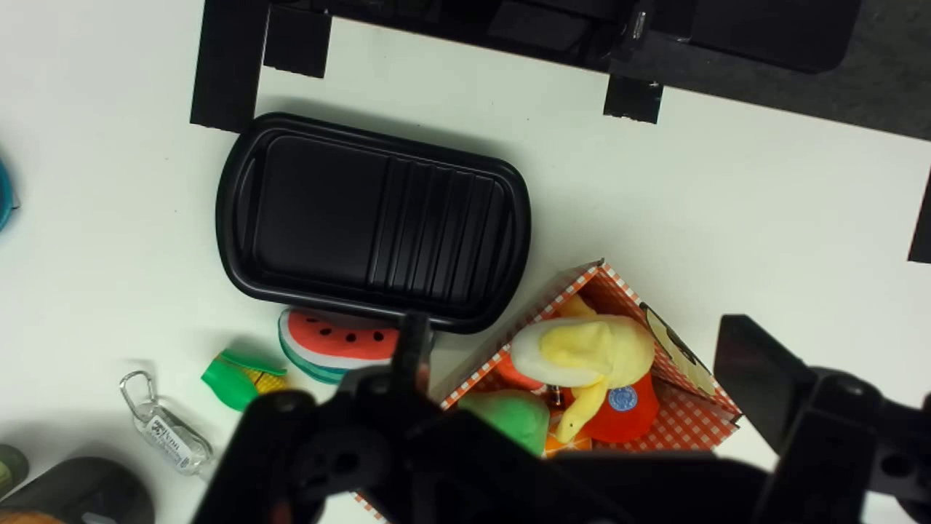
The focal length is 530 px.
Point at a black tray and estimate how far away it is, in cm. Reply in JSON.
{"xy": [312, 210], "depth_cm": 45.5}
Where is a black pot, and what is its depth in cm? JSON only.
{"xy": [92, 484], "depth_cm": 44.0}
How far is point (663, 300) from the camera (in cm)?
50.2
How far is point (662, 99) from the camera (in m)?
0.468
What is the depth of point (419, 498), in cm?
9.8
